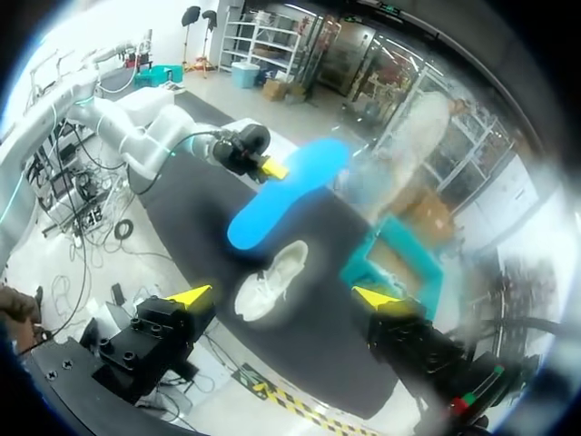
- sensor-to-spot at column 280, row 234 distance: 0.689 metres
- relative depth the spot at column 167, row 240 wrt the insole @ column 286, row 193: 0.257 metres
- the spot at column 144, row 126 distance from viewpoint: 0.841 metres
